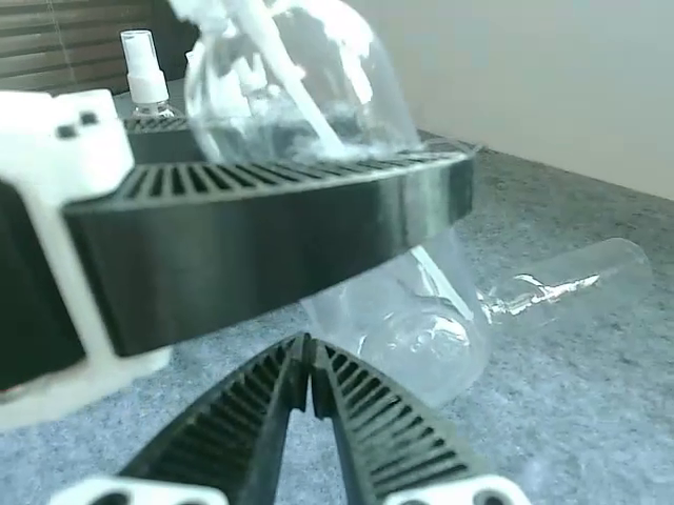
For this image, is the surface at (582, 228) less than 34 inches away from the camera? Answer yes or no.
yes
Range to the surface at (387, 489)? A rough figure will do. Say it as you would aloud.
three inches
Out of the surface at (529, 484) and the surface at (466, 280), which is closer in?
the surface at (529, 484)
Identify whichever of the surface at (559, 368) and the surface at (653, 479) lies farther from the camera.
the surface at (559, 368)
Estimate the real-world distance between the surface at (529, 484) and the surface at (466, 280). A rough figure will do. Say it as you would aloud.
five inches
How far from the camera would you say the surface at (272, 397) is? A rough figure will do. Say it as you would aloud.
four inches
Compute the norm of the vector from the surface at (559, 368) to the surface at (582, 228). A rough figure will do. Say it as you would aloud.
six inches
